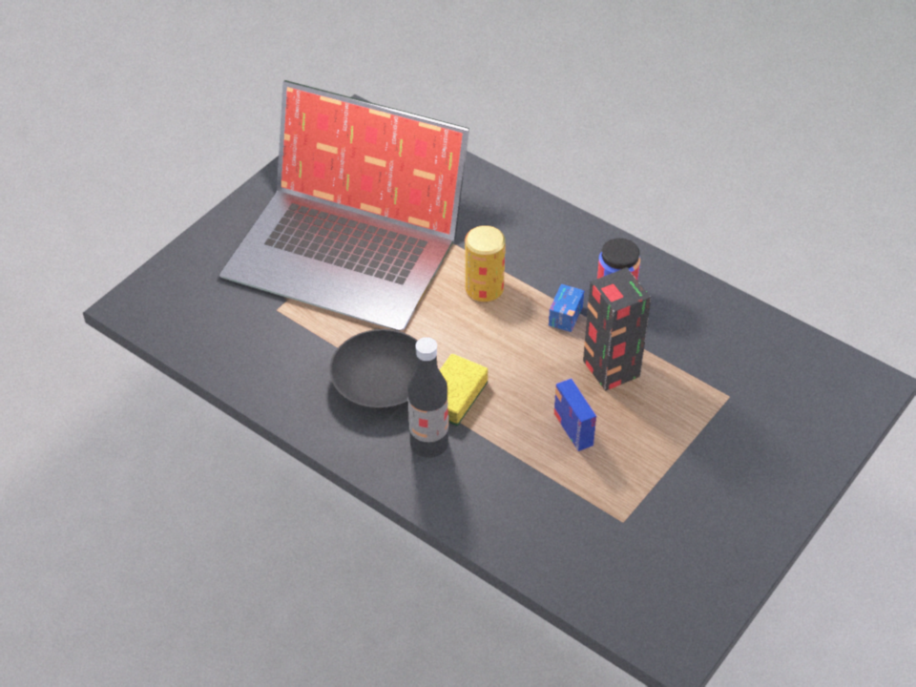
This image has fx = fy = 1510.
Operator: For this image, determine the depth of the box @ (615, 328).
Options: 2.31 m | 0.40 m | 0.72 m | 1.29 m
Robot: 2.31 m
Operator: Give the depth of the can @ (485, 263) relative to the camera.
Options: 2.47 m | 3.70 m
Robot: 2.47 m
Operator: For this image, determine the depth of the sponge @ (463, 385).
Options: 2.38 m | 3.70 m | 5.76 m
Robot: 2.38 m
Operator: What's the z-distance of the point at (365, 534) from the camera?
Options: 3.10 m | 6.20 m
Robot: 3.10 m
Operator: Work out how far the point at (150, 310) is from the camera's viewpoint.
Options: 12.25 m | 26.91 m | 2.54 m | 5.58 m
Robot: 2.54 m
Operator: Not the pixel distance, the real one: how far is the point at (496, 288) from the can @ (485, 263)?
Options: 0.07 m | 0.02 m | 0.03 m
Robot: 0.07 m
Operator: the camera and the point at (72, 347) more than 2.4 m apart?
Options: Yes | No
Robot: Yes
